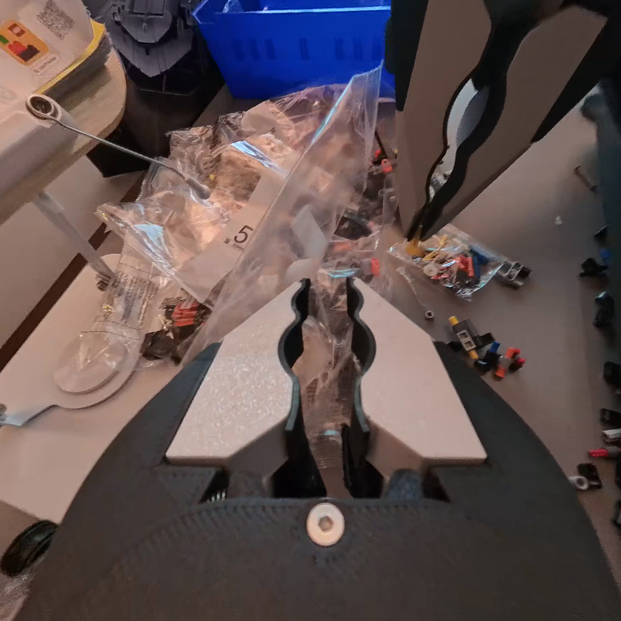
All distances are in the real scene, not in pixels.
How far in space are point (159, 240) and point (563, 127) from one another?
481mm

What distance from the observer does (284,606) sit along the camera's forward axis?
41 mm

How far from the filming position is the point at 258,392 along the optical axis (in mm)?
78

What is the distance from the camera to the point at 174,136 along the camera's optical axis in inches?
14.79

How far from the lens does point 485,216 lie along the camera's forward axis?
308mm

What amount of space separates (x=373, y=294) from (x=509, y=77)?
100 mm

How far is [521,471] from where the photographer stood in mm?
57

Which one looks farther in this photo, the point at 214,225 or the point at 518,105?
the point at 214,225

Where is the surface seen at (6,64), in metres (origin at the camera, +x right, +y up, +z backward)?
(-0.147, 0.119, -0.158)

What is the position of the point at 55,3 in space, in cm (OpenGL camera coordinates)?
(-12.8, 15.6, -16.4)

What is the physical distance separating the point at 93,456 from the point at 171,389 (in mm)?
233

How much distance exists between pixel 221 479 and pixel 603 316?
0.311 m

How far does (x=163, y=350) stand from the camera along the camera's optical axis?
0.264m

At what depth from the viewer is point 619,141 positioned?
0.283 meters

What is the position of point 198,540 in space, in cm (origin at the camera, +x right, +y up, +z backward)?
(-1.7, -3.6, -4.8)

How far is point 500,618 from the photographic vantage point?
3.8 cm

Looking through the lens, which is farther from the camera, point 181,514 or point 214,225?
point 214,225

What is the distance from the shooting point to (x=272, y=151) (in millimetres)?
332

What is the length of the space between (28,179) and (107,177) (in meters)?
0.308

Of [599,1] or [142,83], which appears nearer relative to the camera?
[599,1]

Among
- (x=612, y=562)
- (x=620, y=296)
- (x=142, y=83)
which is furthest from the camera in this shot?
(x=142, y=83)

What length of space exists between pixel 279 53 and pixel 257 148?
0.599ft

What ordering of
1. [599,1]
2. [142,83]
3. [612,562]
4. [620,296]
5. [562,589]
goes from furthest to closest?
[142,83] → [620,296] → [612,562] → [599,1] → [562,589]
